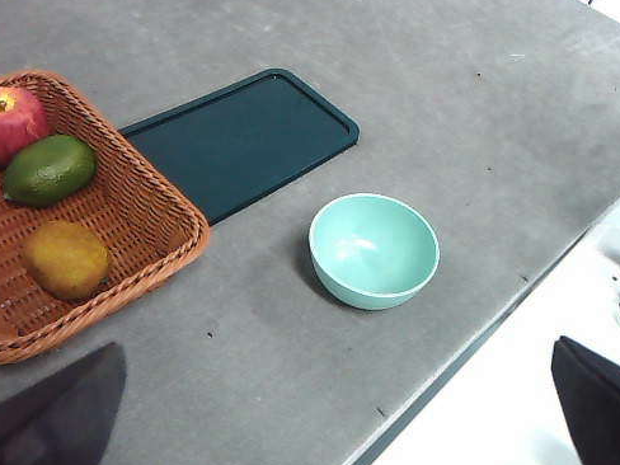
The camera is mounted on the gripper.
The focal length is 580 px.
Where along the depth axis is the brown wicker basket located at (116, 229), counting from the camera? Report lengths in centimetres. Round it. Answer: Approx. 55 centimetres
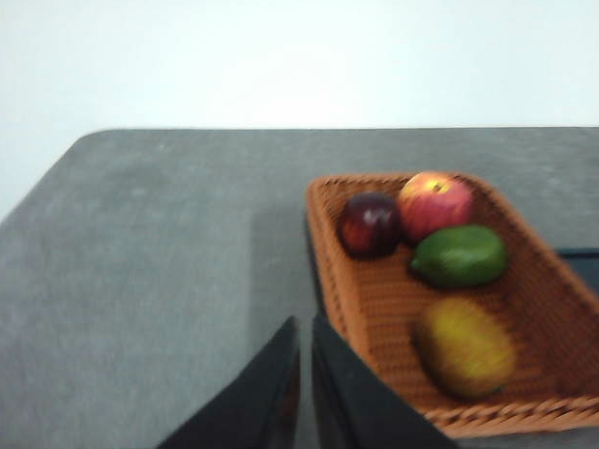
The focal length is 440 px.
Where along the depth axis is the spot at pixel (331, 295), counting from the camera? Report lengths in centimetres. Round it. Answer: Approx. 32 centimetres
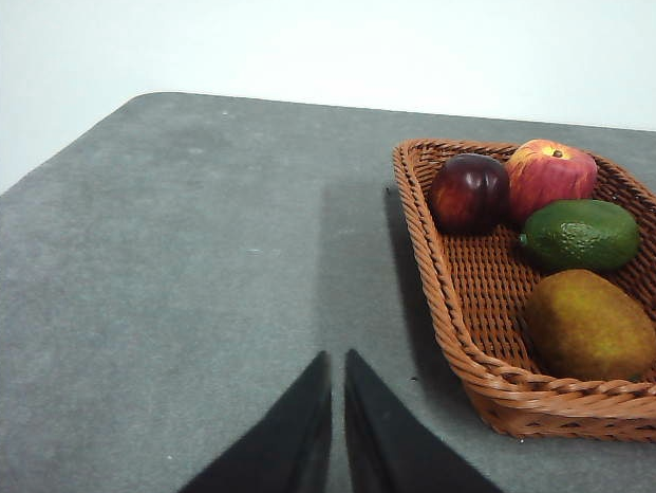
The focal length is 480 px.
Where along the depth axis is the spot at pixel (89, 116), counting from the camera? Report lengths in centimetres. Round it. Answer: Approx. 72 centimetres
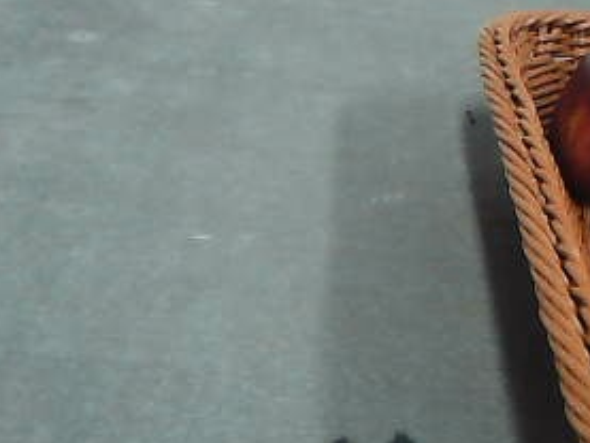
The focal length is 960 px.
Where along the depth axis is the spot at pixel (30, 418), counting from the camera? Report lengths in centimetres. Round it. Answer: Approx. 29 centimetres
